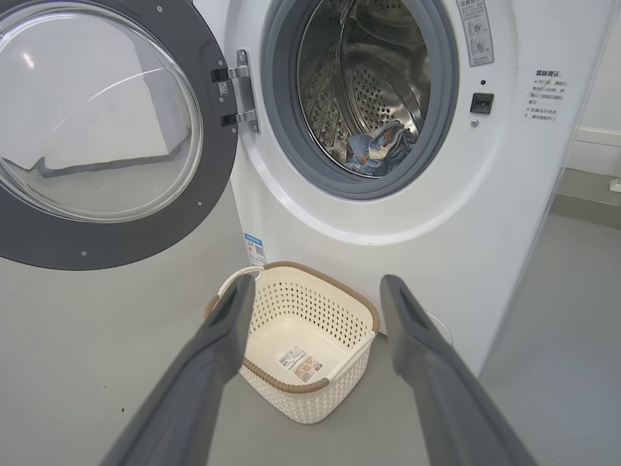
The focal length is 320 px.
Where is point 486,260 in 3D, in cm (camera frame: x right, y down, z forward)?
(22.2, 3.4, 40.5)

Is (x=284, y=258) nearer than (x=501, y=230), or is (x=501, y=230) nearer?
(x=501, y=230)

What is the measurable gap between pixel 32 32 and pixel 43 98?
0.070m

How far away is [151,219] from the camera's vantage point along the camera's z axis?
0.508 metres

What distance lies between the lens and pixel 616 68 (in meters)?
0.796

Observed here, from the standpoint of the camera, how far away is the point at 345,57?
679mm

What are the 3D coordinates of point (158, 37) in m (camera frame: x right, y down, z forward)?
(-0.201, -0.260, 0.416)

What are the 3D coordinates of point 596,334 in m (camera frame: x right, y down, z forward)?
(0.541, 0.193, 0.596)

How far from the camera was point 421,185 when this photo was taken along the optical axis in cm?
43.5

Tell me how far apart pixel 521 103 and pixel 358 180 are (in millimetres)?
268

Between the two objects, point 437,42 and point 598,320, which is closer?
point 437,42

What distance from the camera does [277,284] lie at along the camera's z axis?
25.88 inches

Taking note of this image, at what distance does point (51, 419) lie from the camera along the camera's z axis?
1.748 ft

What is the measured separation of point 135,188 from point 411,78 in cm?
54.4

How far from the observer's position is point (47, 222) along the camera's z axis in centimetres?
41.9

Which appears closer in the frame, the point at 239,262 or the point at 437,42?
the point at 437,42

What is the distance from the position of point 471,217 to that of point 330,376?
26.3 centimetres

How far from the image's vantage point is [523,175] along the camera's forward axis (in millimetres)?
335

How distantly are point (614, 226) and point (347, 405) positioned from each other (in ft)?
3.073

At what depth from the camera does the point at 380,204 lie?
49.6 cm

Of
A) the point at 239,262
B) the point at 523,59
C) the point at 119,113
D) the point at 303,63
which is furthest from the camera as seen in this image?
the point at 239,262

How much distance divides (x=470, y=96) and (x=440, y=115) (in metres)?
0.036

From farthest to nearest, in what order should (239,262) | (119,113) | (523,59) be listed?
(239,262) > (119,113) > (523,59)
